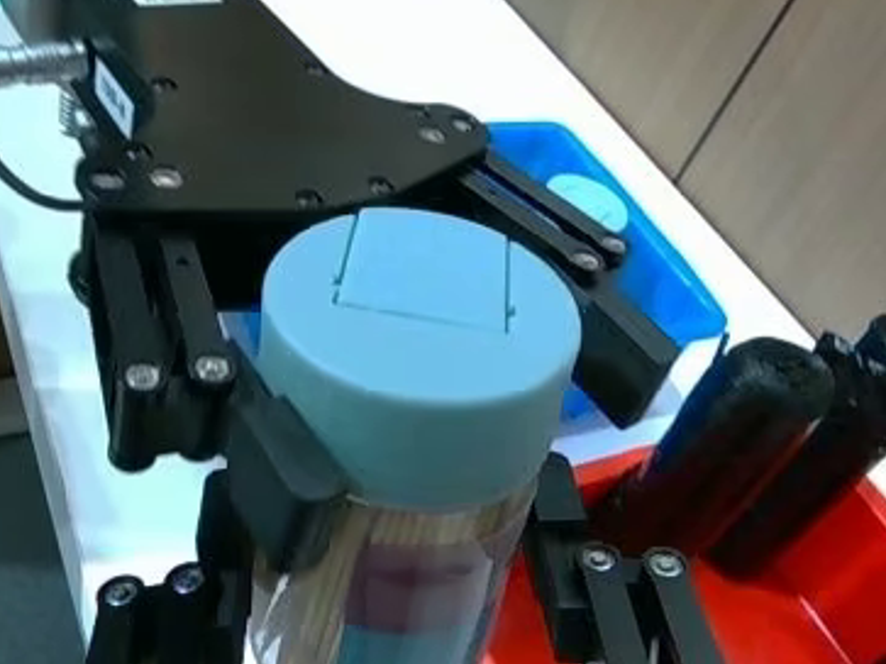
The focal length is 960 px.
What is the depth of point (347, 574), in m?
0.14
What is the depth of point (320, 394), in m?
0.12
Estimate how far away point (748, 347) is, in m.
0.35
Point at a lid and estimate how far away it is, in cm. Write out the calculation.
Location: (421, 340)
Edge pixels: (261, 322), (560, 396)
Apparent span = √((560 - 261)² + (396 - 322)²) = 308 px
True span ≈ 4.1 cm
Distance = focal length × true span / apparent span = 960 × 4.1 / 308 = 12.8 cm
